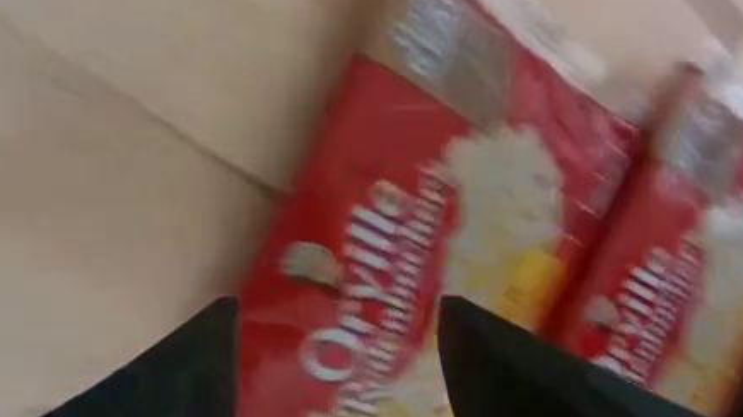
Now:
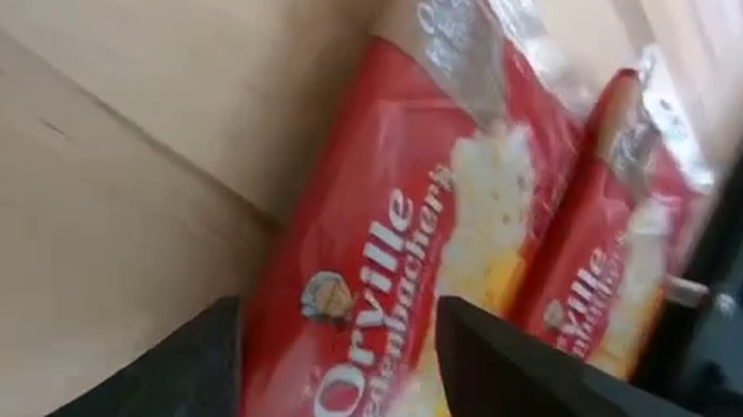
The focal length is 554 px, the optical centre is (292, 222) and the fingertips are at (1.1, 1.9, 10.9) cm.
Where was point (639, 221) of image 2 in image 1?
[722, 220]
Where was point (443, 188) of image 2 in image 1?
[441, 183]
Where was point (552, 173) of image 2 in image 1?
[587, 173]
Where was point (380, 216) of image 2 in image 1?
[364, 201]
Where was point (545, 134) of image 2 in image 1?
[574, 134]
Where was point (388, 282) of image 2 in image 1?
[383, 262]
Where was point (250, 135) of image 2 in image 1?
[275, 133]
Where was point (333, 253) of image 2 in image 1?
[315, 228]
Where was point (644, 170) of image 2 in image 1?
[724, 165]
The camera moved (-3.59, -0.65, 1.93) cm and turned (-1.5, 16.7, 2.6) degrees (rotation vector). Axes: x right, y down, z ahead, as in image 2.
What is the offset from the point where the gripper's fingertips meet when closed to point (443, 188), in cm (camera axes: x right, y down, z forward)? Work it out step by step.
Match in image 1: (441, 183)
Lens distortion: small
Corrected for the turn = (441, 183) rotated by (1.5, -16.7, -2.6) degrees = (274, 167)
Disparity in x = 274 − 443 = -169 px
Pixels from centre = 274 − 292 = -18 px
Depth = (focal length × move right − pixels from centre × move ahead) ÷ disparity = (554 × (-3.59) − (-18) × 1.93) ÷ (-169) = (-1988.86 − (-34.74)) ÷ (-169) = -1954.12 ÷ (-169) = 11.6 cm
Right of the camera = (x − centre x) × depth ÷ focal length = (443 − 292) × 11.6 ÷ 554 = 3.2 cm
Down from the camera = (y − centre y) × depth ÷ focal length = (188 − 222) × 11.6 ÷ 554 = -0.7 cm
Offset = (right, down, depth) − fingertips = (3.2, -0.7, 11.6) − (1.1, 1.9, 10.9) = (2.1, -2.6, 0.7) cm
Between the fingers? no
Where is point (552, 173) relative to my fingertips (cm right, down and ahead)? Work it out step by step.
Match in image 1: (587, 173)
Lens distortion: small
Corrected for the turn = (587, 173) rotated by (1.5, -16.7, -2.6) degrees = (401, 155)
Disparity in x = 401 − 552 = -151 px
Pixels from centre = 401 − 292 = 109 px
Depth = (focal length × move right − pixels from centre × move ahead) ÷ disparity = (554 × (-3.59) − 109 × 1.93) ÷ (-151) = (-1988.86 − 210.37) ÷ (-151) = -2199.23 ÷ (-151) = 14.6 cm
Right of the camera = (x − centre x) × depth ÷ focal length = (552 − 292) × 14.6 ÷ 554 = 6.9 cm
Down from the camera = (y − centre y) × depth ÷ focal length = (173 − 222) × 14.6 ÷ 554 = -1.3 cm
Offset = (right, down, depth) − fingertips = (6.9, -1.3, 14.6) − (1.1, 1.9, 10.9) = (5.8, -3.2, 3.7) cm
Between the fingers? no
